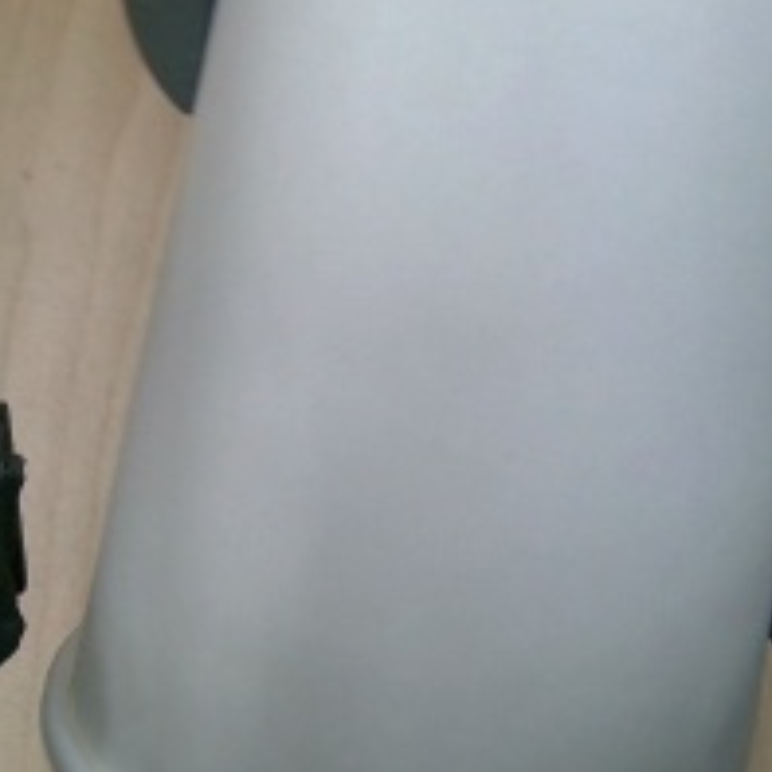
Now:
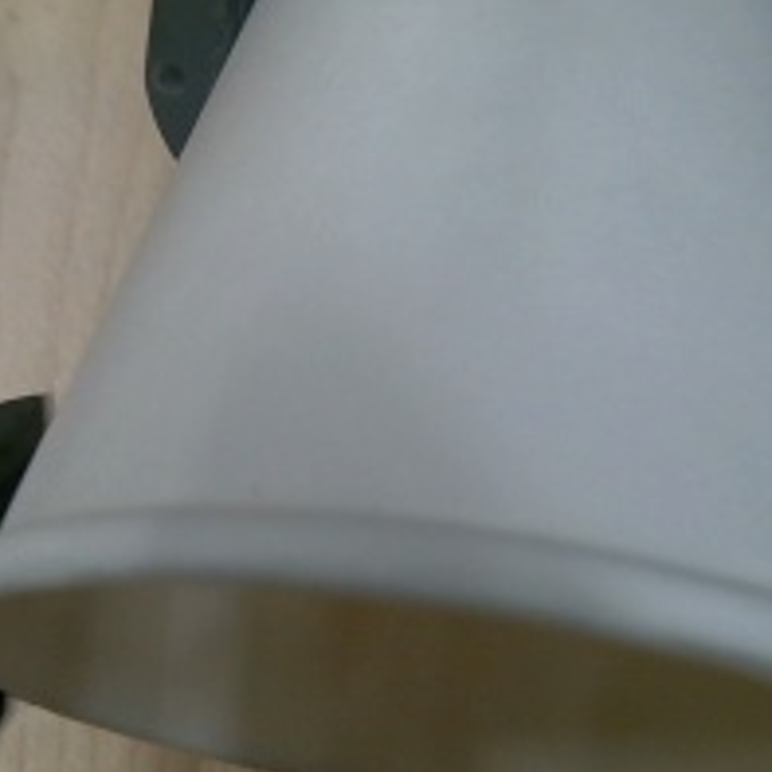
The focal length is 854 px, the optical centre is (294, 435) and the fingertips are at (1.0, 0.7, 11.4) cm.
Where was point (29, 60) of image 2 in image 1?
[40, 212]
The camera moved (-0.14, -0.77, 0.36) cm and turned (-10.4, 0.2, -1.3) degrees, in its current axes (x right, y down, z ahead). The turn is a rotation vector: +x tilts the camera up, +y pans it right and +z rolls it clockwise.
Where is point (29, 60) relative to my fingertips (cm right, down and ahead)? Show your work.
In image 1: (40, 212)
Lens distortion: small
Corrected for the turn = (40, 212) rotated by (10.4, -0.2, 1.3) degrees = (27, 29)
Shift in y = 29 - 60 = -31 px
Pixels from centre = 29 - 435 = -406 px
Depth = (focal length × move down - pixels from centre × move ahead) / shift = (854 × (-0.77) - (-406) × 0.36) / (-31) = (-657.58 - (-146.16)) / (-31) = -511.42 / (-31) = 16.5 cm
Right of the camera = (x - centre x) × depth / focal length = (29 - 294) × 16.5 / 854 = -5.1 cm
Down from the camera = (y - centre y) × depth / focal length = (60 - 435) × 16.5 / 854 = -7.2 cm
From the fingertips = (right, down, depth) - fingertips = (-5.1, -7.2, 16.5) - (1.0, 0.7, 11.4) = (-6.1, -7.9, 5.1) cm
Between the fingers? no
